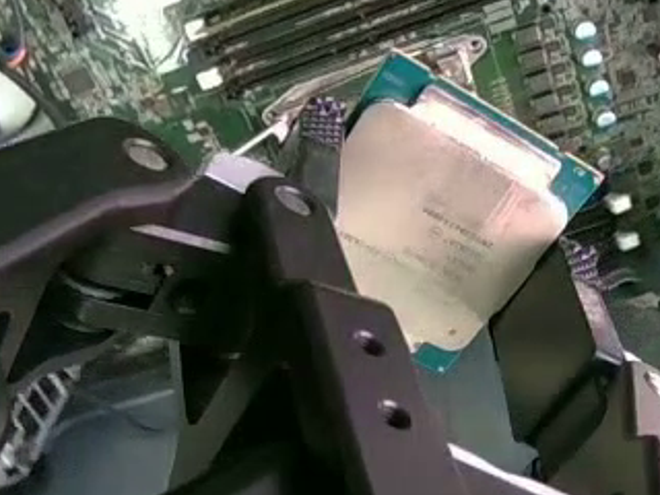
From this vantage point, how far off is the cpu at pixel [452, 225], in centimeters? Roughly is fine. 14 centimeters
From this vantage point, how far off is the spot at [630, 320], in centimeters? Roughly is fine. 35 centimeters
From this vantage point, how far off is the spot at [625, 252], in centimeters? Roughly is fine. 39 centimeters
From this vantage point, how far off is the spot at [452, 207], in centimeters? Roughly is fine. 14 centimeters
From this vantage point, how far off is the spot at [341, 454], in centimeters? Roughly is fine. 7 centimeters
